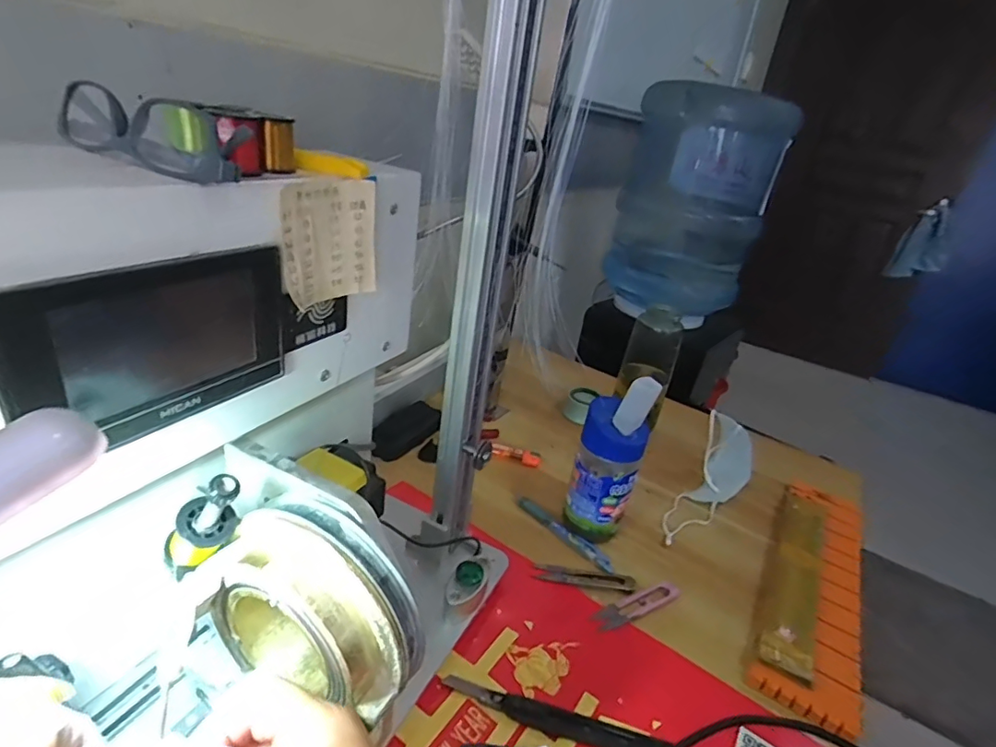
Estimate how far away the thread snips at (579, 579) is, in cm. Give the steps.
Endpoints: (536, 572), (636, 586)
Real size ≈ 10.0 cm
Apparent size = √((636 - 536)² + (586 - 572)²) = 101 px
Focal length ≈ 530 px
Distance from the camera = focal length · real size / apparent size = 530 · 10.0 / 101 = 52.5 cm
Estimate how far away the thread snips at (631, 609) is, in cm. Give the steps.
Endpoints: (597, 623), (677, 587)
Real size ≈ 8.2 cm
Apparent size = √((677 - 597)² + (623 - 587)²) = 88 px
Distance from the camera = focal length · real size / apparent size = 530 · 8.2 / 88 = 49.4 cm
